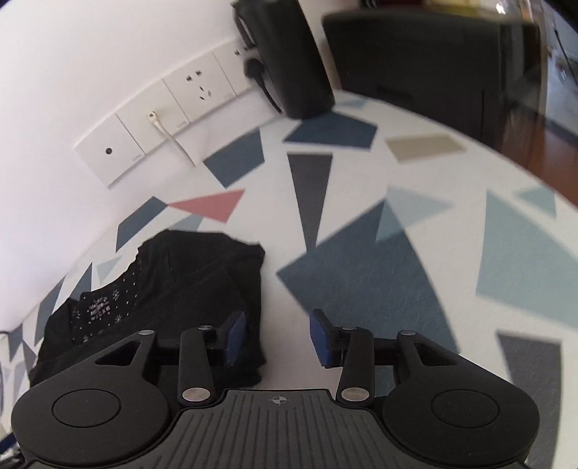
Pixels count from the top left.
<question>Would you say the white socket strip at [163, 119] sits under 20 centimetres away from the camera?</question>
<answer>no</answer>
<question>Check whether the distance from the camera to the dark box at [430, 69] exceeds 41 centimetres.</question>
<answer>no</answer>
<question>Is the spot at [188, 308] in excess of 30 centimetres from the lens?</question>
<answer>no</answer>
<question>Say how far the white socket strip at [163, 119] is from the dark box at [430, 69]. Round it. Don't use digits.</question>
<answer>thirty-seven centimetres</answer>
<question>In three-dimensional space, how far apart are the spot at [234, 261] and the spot at [318, 90]? Round it. Don't use digits.</question>
<answer>twenty-eight centimetres</answer>
<question>i need the depth for the spot at [305, 375]
Round it. Don't use digits.</question>
<answer>sixteen centimetres</answer>
